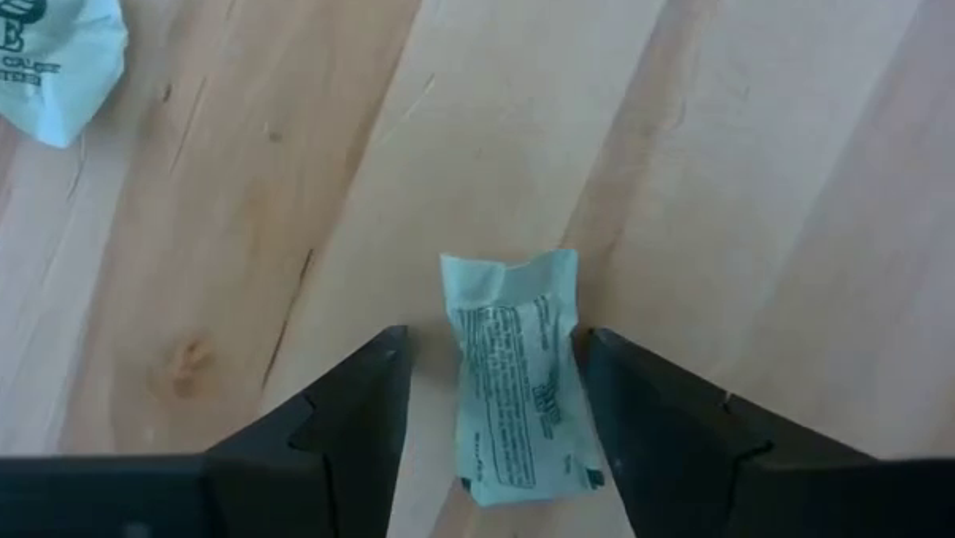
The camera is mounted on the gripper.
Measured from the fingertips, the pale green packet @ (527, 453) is 2.2 centimeters away.
